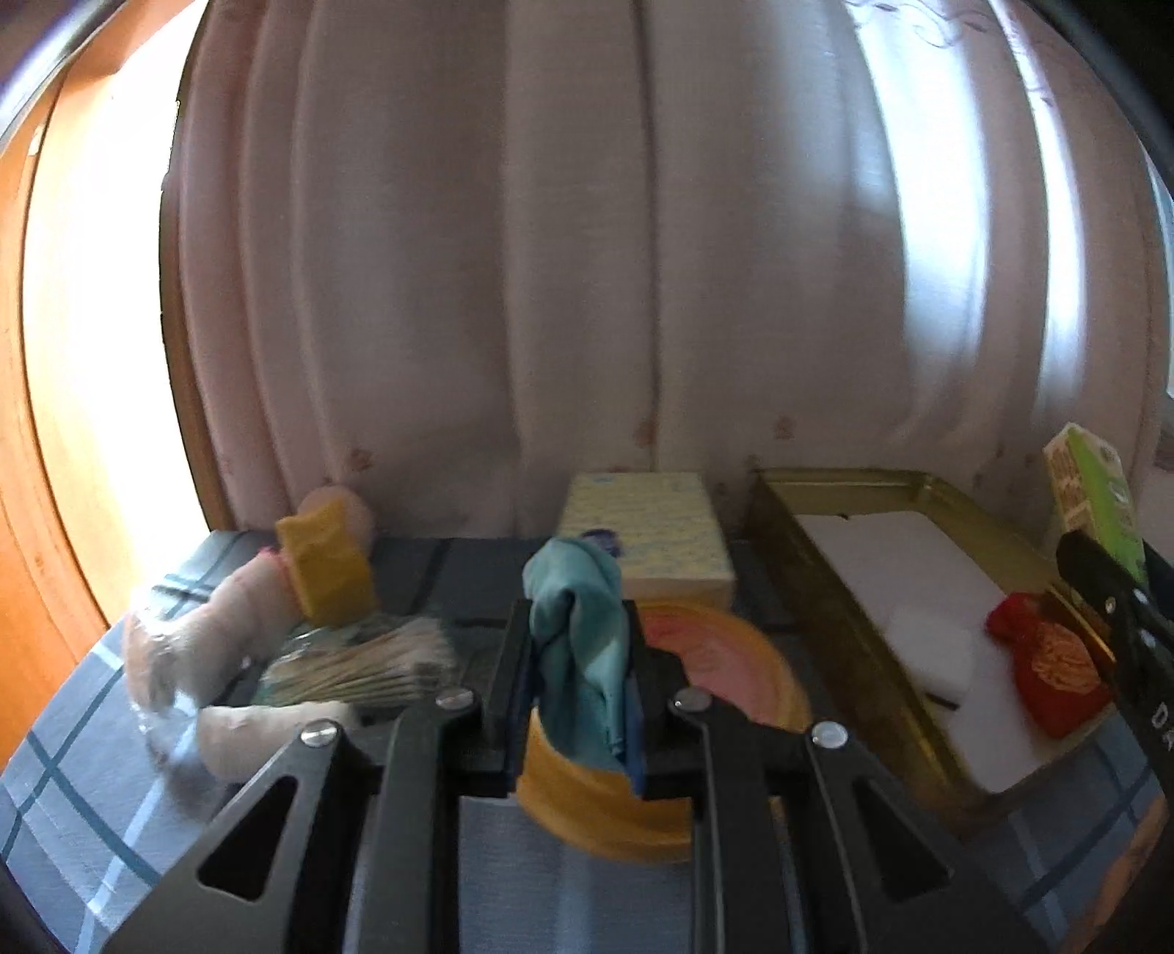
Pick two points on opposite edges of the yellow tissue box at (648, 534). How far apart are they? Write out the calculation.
True size ≈ 9.1 cm
Opposite edges: (559, 524), (723, 543)
Size in pixels = √((723 - 559)² + (543 - 524)²) = 165 px
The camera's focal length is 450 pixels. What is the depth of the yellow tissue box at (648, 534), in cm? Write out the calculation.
Distance = focal length × true size / size in pixels = 450 × 9.1 / 165 = 24.8 cm
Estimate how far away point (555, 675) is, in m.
0.097
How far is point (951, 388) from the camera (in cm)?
26.6
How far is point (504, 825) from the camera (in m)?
0.139
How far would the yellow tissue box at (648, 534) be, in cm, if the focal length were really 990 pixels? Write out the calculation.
Distance = focal length × true size / size in pixels = 990 × 9.1 / 165 = 54.6 cm
